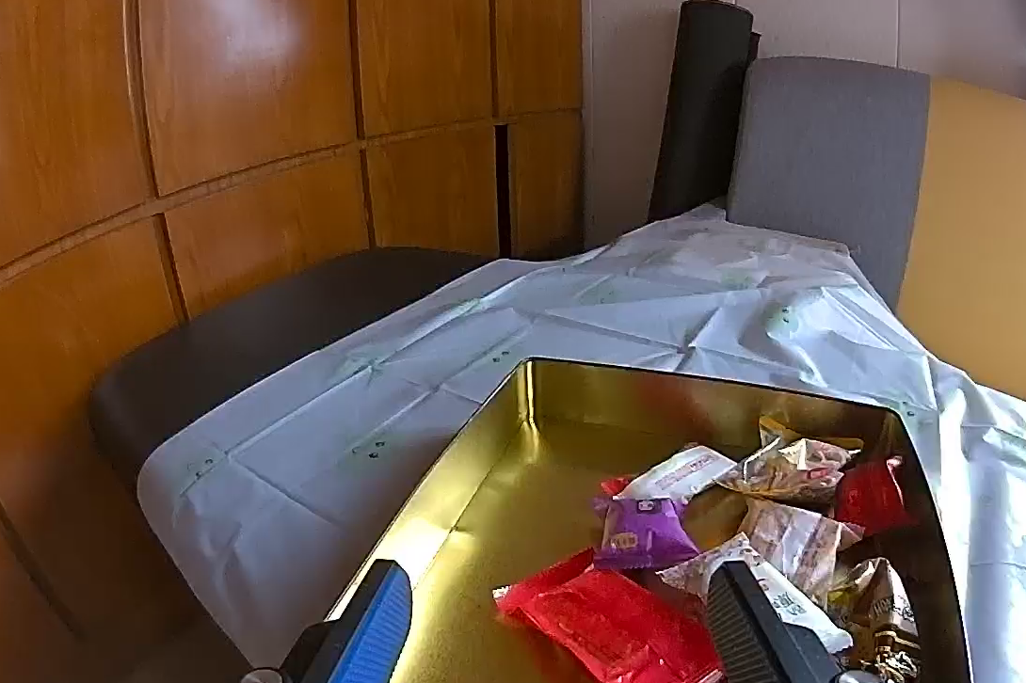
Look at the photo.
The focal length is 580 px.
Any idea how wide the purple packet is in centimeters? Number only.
4.4
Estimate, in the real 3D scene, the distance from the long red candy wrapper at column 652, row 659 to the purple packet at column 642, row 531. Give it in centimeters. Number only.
8.0
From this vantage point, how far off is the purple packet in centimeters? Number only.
29.6
